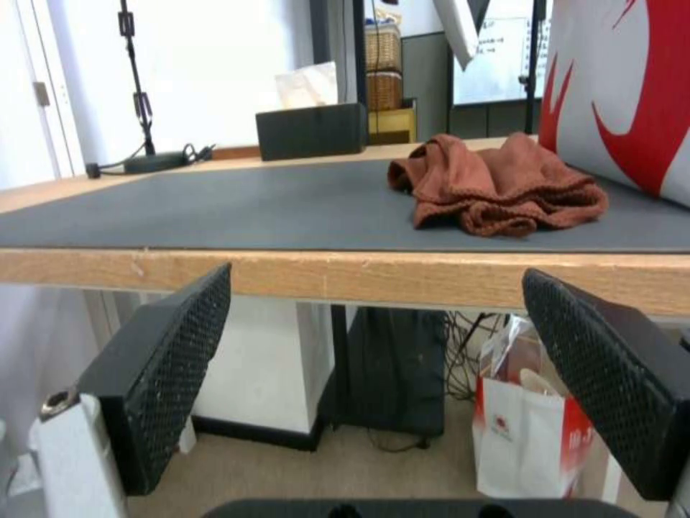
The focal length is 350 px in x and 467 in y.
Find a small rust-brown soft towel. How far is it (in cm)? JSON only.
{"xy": [514, 189], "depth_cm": 23.3}
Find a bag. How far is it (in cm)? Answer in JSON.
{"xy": [532, 434], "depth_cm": 88.1}
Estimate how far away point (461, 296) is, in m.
0.20
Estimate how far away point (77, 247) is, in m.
0.29
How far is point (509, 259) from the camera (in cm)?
19.6
